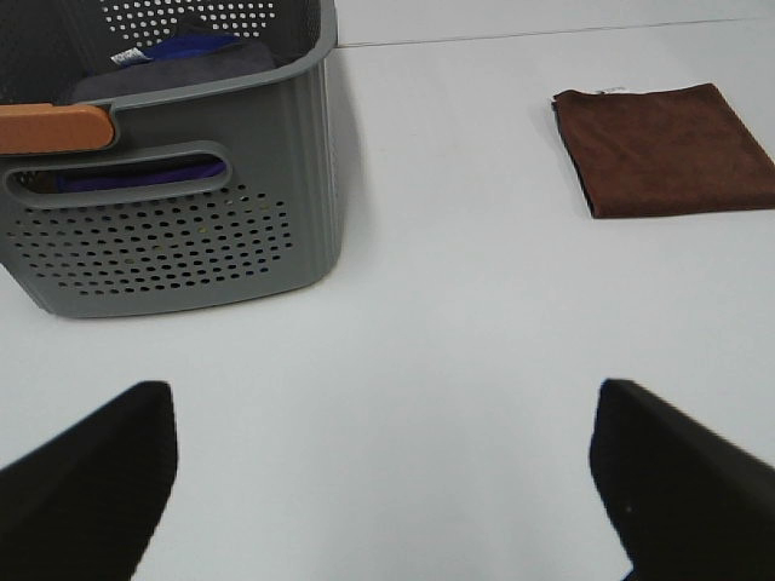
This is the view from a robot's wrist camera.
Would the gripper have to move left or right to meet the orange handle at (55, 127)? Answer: Left
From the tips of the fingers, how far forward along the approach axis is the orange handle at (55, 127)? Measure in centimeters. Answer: Around 19.0 centimeters
